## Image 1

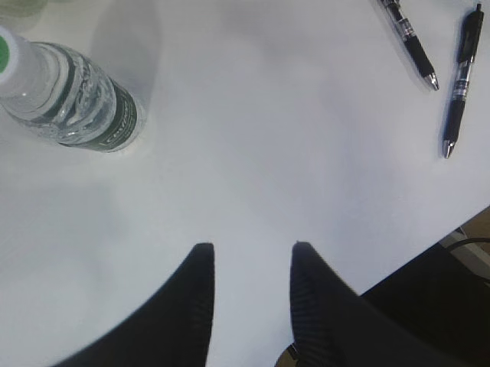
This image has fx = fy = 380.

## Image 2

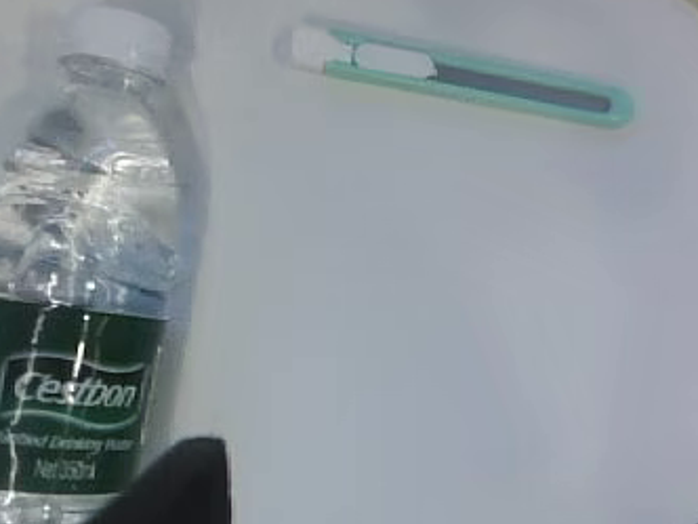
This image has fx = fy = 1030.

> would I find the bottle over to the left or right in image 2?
Left
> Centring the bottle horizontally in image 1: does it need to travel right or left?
Right
